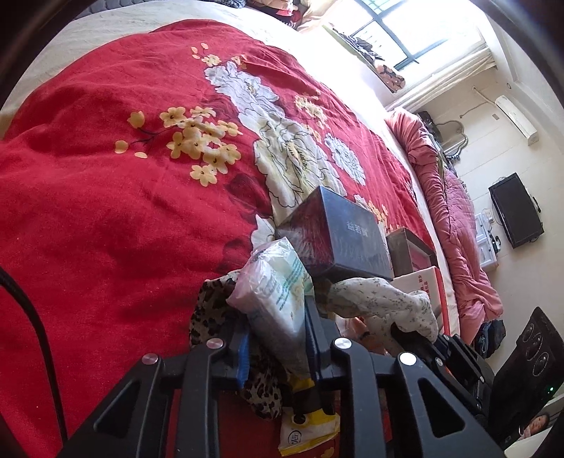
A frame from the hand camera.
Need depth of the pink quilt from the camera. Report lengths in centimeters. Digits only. 71.6
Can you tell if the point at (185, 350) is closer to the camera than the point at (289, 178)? yes
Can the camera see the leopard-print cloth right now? yes
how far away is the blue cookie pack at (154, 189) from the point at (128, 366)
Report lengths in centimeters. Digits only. not visible
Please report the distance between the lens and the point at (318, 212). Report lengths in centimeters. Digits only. 16.0
